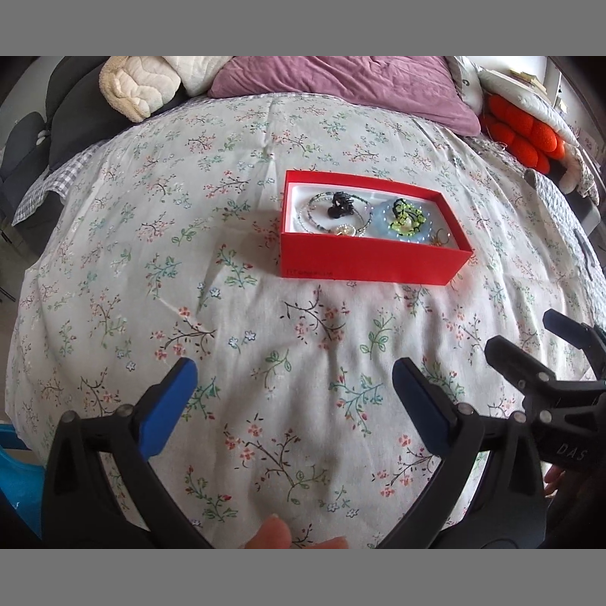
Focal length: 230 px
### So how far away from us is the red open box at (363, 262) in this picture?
~7.4 inches.

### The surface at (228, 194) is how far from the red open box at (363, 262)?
~7.2 inches.

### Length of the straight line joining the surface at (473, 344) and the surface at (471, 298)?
~2.1 inches.

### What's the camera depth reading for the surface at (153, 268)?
~8.3 inches.

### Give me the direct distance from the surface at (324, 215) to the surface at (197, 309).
~5.5 inches.

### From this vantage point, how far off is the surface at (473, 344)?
~6.9 inches.

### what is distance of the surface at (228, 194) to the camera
~10.3 inches.

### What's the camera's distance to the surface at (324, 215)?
~8.0 inches.

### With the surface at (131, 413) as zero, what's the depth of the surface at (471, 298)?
~5.5 inches.

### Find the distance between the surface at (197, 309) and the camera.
~7.4 inches.

